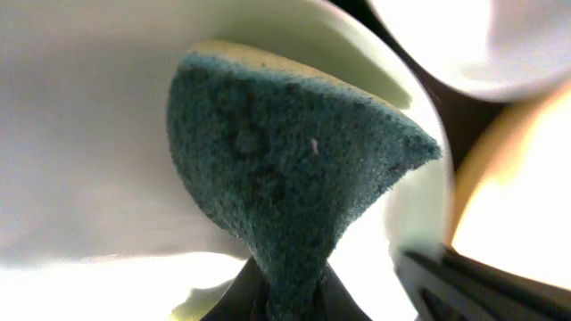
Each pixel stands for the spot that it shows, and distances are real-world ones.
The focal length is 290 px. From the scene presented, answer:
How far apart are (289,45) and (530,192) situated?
0.512 ft

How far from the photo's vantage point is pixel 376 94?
0.311 ft

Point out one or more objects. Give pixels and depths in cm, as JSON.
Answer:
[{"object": "teal-green sponge", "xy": [285, 160], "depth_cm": 7.2}]

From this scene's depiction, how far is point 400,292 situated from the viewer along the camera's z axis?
0.143 m

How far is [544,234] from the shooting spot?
0.176 meters

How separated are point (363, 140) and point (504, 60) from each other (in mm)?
68

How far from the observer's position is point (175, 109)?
7.6 cm

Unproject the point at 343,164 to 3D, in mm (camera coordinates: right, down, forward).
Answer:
(14, 1, 73)

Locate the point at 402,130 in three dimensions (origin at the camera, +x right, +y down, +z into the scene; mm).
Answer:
(31, -8, 79)

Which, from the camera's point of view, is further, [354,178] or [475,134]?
[475,134]

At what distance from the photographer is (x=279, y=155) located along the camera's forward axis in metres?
0.072

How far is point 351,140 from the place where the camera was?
73mm

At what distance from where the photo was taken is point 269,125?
0.232ft

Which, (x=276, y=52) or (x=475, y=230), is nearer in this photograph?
(x=276, y=52)

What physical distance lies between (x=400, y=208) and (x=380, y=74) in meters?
0.061

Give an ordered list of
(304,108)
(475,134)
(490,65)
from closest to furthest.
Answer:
(304,108) → (490,65) → (475,134)

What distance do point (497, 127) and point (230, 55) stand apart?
11.8cm

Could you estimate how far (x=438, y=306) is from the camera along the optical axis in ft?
0.379
